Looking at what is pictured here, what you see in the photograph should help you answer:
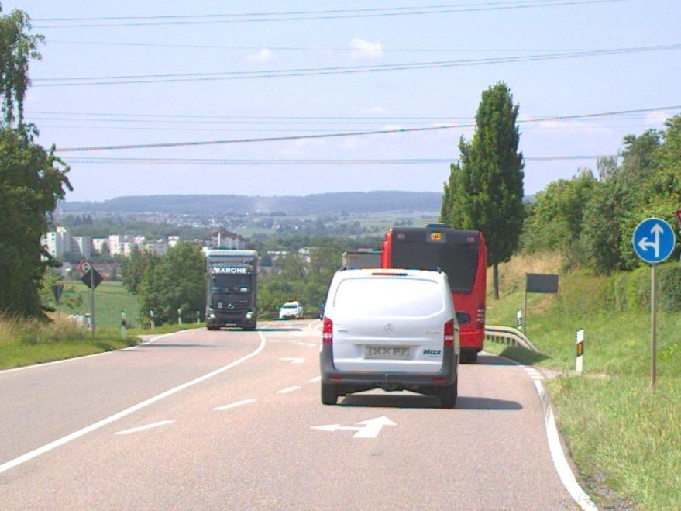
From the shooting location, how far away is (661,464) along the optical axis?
21365 mm

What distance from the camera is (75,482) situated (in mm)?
20779

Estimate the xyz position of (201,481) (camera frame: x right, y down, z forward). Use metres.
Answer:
(-1.10, 1.77, 21.01)

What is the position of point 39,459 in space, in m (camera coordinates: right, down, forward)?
(-2.69, 1.80, 23.74)

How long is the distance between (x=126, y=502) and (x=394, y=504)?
1934 millimetres

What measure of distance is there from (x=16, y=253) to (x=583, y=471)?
5248 cm

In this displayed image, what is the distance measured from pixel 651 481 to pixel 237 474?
3435 mm

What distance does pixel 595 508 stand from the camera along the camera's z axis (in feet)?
63.0

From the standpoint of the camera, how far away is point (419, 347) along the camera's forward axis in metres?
35.1

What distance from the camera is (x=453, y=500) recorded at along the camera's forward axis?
1964 centimetres

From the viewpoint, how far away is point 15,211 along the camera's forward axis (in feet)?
244

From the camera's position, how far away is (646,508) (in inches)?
786

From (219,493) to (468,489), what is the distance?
197cm

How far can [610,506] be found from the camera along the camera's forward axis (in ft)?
64.3

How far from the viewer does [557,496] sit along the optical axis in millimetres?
20163

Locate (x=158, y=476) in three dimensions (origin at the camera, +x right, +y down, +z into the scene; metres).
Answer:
(-1.50, 1.81, 21.92)

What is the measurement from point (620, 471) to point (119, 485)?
5.15 meters

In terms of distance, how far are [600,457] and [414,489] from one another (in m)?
5.26
